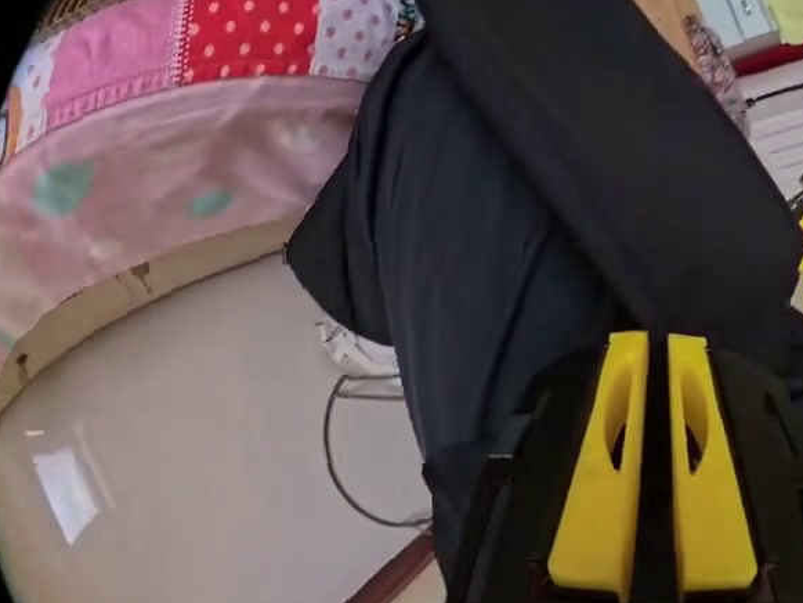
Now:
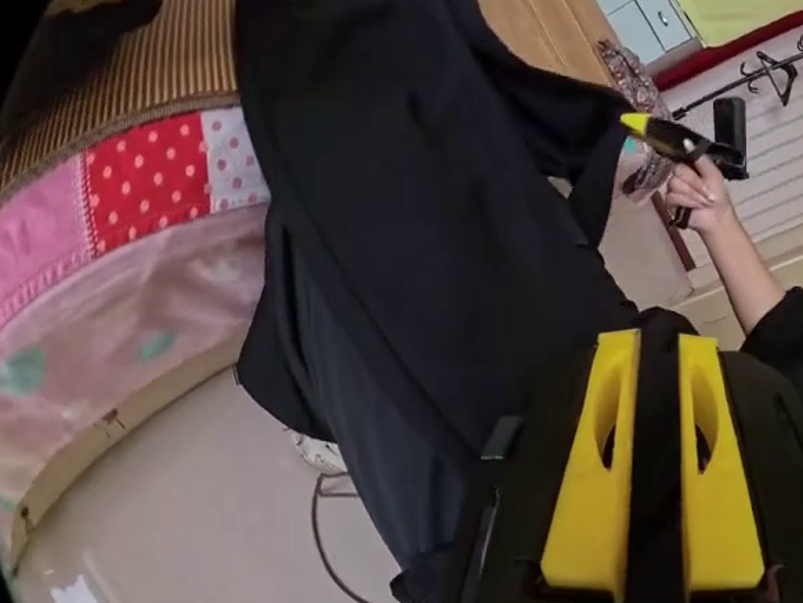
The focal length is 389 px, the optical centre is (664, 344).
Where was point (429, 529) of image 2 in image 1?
[475, 425]
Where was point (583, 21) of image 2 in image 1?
out of view
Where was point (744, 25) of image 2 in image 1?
out of view
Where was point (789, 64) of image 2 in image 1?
out of view
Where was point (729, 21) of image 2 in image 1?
out of view
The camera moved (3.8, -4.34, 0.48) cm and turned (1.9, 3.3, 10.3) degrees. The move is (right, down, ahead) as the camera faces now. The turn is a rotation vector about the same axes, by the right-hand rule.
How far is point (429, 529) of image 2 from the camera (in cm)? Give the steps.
Match in image 1: (475, 425)
Lens distortion: too large to triangulate
Depth by eye ≈ 22.7 cm
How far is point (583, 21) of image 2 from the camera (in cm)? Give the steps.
Match in image 1: out of view, so can't triangulate
Depth by eye ≈ 98.9 cm
